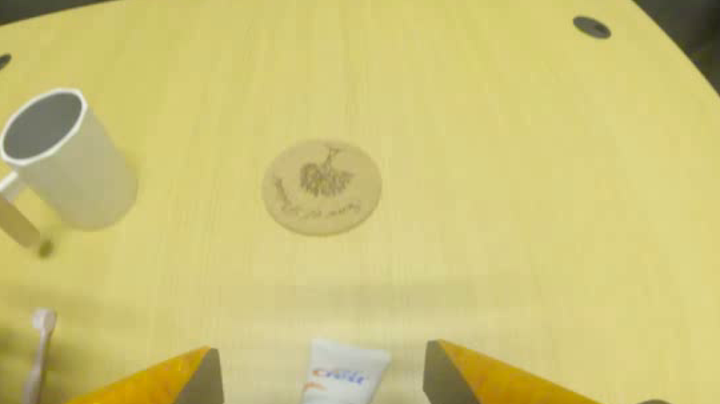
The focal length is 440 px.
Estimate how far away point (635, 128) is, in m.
0.319
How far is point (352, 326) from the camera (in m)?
0.266
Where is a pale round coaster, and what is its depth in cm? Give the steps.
Pixel: (320, 178)
Edge pixels: (263, 188), (380, 188)
Size in the image = 380 - 263 = 117 px
True size ≈ 9.1 cm
Distance = focal length · true size / size in the image = 440 · 9.1 / 117 = 34.2 cm
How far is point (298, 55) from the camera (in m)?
0.457
